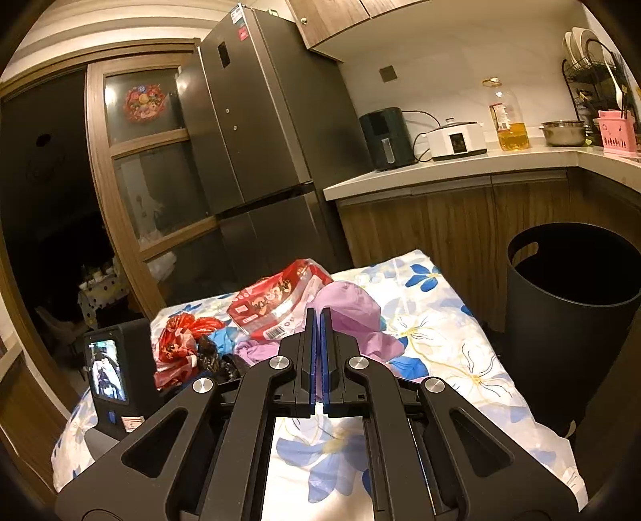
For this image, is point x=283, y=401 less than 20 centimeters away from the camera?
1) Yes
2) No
1
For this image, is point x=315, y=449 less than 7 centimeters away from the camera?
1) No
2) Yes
1
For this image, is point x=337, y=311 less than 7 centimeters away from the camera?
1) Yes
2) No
2
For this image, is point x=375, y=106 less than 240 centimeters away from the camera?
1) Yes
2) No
1
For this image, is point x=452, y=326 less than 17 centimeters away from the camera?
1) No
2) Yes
1
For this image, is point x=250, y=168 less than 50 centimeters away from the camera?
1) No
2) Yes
1
